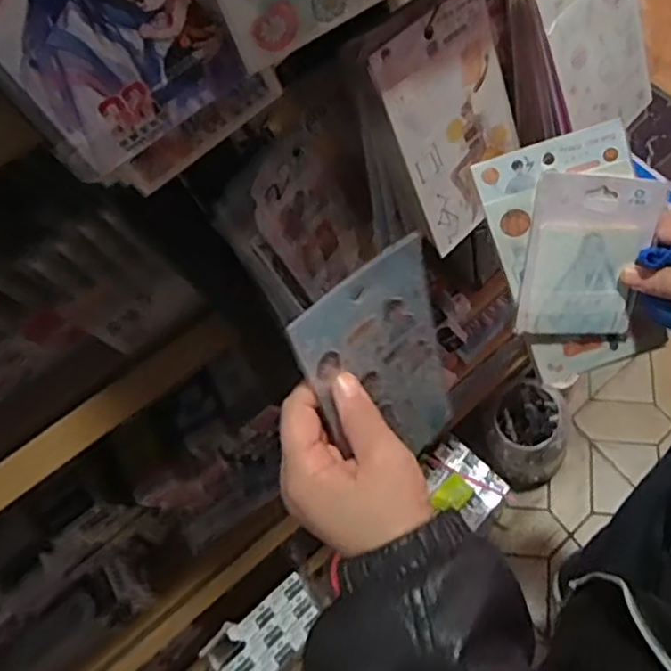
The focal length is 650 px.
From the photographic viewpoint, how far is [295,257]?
471mm

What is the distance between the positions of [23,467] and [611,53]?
525 mm

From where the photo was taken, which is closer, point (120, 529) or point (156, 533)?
point (120, 529)

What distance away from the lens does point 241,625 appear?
1107 mm

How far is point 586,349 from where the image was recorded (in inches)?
18.33

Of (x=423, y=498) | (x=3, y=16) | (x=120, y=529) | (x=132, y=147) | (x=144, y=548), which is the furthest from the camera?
(x=144, y=548)

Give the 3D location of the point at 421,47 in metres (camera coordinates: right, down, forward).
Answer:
(0.052, -0.179, 0.375)

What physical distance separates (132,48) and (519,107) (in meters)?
0.299

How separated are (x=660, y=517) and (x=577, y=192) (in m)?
0.201

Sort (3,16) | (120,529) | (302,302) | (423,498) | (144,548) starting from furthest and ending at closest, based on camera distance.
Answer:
(144,548)
(120,529)
(302,302)
(423,498)
(3,16)

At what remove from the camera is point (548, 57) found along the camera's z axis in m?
0.418

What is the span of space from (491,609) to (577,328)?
0.657 ft

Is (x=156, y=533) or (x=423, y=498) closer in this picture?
(x=423, y=498)

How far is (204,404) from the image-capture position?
84.6cm

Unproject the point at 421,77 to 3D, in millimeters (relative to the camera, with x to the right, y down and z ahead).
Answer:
(55, -166, 390)

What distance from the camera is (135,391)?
0.543 m

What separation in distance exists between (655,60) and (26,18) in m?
1.624

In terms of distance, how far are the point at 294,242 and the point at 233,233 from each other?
0.055 m

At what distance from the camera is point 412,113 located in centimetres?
40.2

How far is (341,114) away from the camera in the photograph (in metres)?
0.423

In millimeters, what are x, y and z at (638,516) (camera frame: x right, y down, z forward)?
(196, 114, 417)

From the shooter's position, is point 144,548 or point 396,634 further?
point 144,548

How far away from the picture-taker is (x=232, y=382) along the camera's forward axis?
2.794 feet
